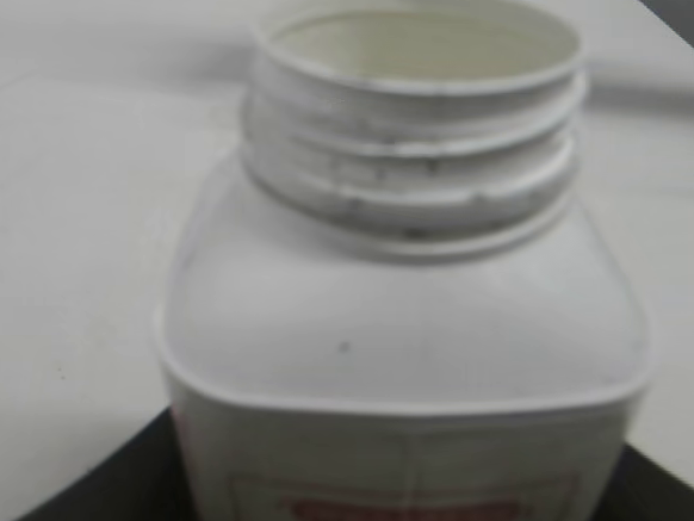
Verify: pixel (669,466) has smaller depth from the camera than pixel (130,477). No
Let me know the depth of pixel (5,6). Roughly 42.4cm
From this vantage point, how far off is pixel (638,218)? Roughly 26.0cm
